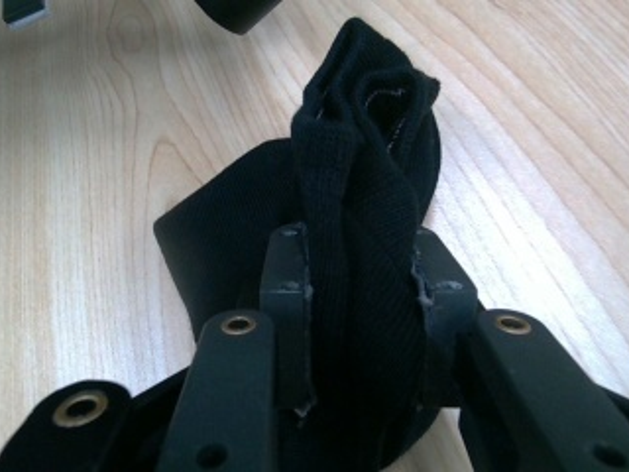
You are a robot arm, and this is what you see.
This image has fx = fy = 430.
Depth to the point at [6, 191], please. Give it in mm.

161

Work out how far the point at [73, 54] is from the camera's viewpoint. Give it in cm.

18.7

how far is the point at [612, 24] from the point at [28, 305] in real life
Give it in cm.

21.1

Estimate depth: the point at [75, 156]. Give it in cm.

16.1

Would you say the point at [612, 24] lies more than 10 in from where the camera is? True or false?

False.

